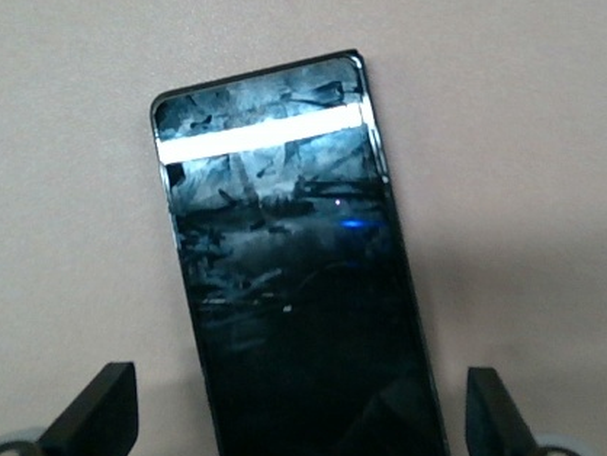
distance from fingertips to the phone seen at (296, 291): 0.03 m
